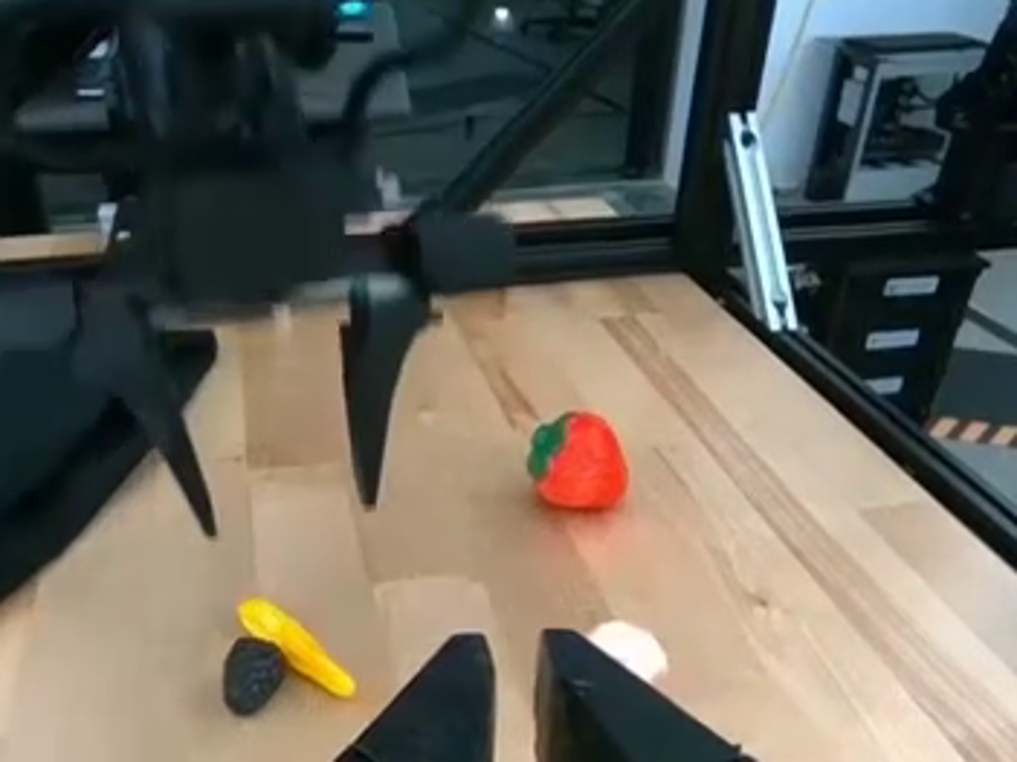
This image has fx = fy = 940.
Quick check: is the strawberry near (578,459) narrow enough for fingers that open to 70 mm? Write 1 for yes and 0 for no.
1
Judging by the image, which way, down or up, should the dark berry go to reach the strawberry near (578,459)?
up
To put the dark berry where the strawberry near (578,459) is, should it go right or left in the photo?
right
